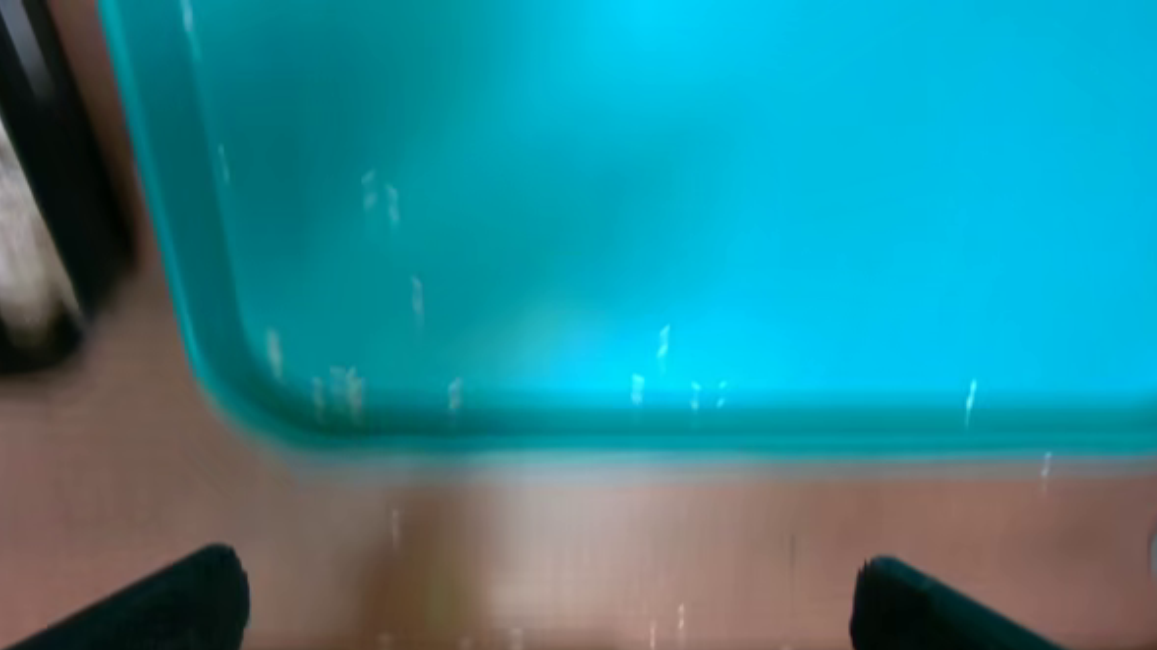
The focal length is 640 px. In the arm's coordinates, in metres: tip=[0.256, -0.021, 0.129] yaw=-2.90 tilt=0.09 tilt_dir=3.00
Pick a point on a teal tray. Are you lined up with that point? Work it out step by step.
Teal tray: pixel (639, 224)
Going straight down, the gripper lands at: (514, 264)
Offset right in the image ≈ 0.041 m
Offset up in the image ≈ 0.013 m
Image right, in the arm's axes = (cos(yaw), sin(yaw)) = (cos(-2.90), sin(-2.90)) = (-0.971, -0.239)
Image up, in the arm's axes = (-sin(yaw), cos(yaw)) = (0.239, -0.971)
Move = offset right × image right + offset up × image up = 0.041 × (-0.971, -0.239) + 0.013 × (0.239, -0.971) = (-0.037, -0.022) m
Goal = tip + move = (0.256, -0.021) + (-0.037, -0.022) = (0.219, -0.043) m
Distance to move = √((-0.037)² + (-0.022)²) = 0.043 m
Lined up (within 0.02 m)? 0.043 ≥ 0.02, so no
